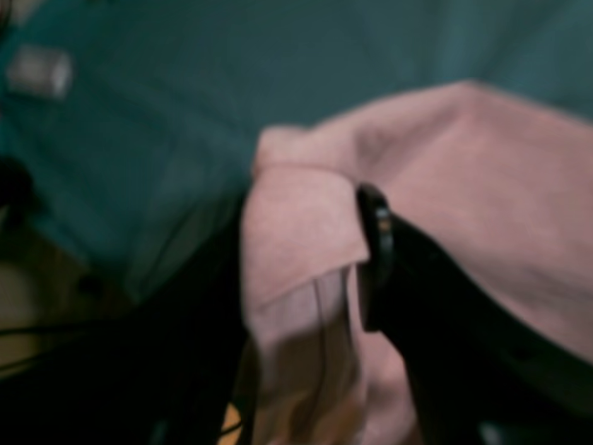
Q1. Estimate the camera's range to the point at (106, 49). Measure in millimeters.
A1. 384

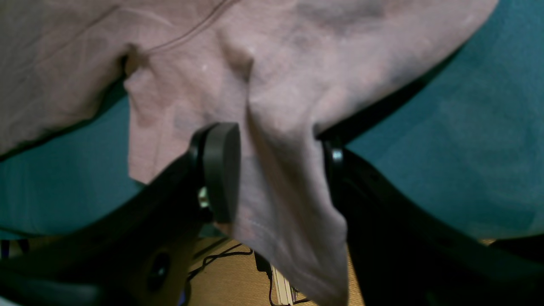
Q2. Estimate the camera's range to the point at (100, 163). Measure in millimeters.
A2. 172

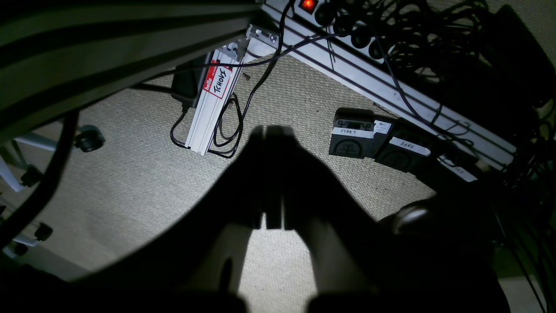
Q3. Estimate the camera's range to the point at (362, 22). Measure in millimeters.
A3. 431

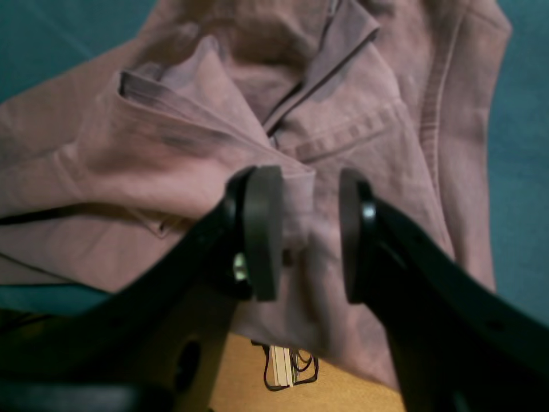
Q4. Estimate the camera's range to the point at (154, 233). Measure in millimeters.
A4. 184

